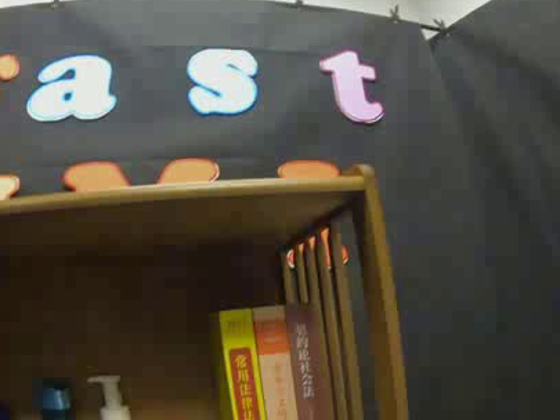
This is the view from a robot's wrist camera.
**Question:** Is the point at (x=239, y=82) in front of the dark teal bottle @ (x=60, y=416), as seen from the camera?
**Answer:** No

**Question:** What distance is the point at (x=526, y=129) from the camera at (inches)?
**Answer:** 53.8 in

**Question:** Need the farther of the point at (x=477, y=111) and the point at (x=260, y=137) from the camera.
**Answer:** The point at (x=477, y=111)

